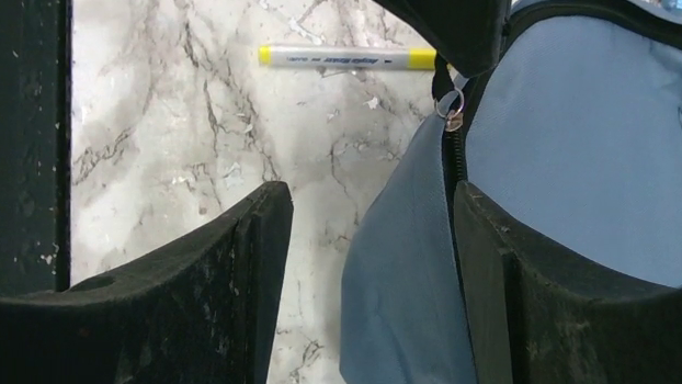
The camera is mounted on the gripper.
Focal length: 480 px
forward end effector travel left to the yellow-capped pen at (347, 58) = 14.4 centimetres
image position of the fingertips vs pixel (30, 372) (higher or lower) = higher
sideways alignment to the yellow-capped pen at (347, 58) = left 2.0 centimetres
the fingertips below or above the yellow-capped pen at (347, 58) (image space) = below
